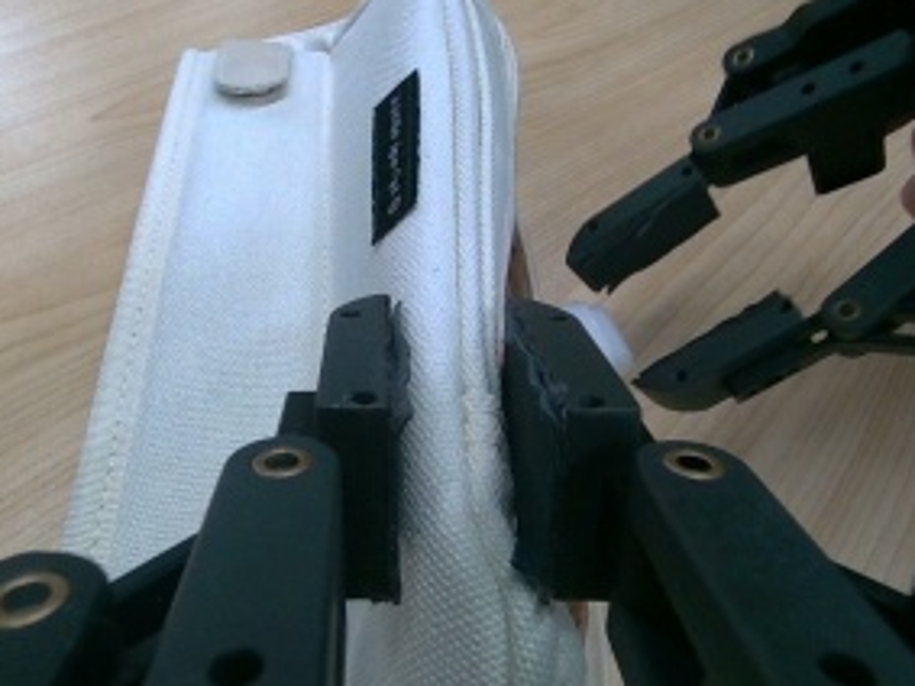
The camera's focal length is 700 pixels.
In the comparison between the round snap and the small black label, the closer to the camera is the small black label.
